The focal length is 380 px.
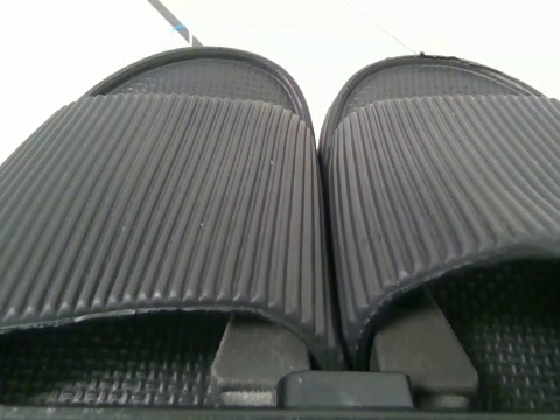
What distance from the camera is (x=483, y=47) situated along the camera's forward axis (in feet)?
1.167

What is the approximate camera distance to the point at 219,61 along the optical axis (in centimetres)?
17.4

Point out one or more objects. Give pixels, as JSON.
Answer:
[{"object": "black slippers", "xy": [193, 200]}]

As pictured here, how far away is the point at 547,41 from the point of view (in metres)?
0.359

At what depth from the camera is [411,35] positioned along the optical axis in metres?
0.353
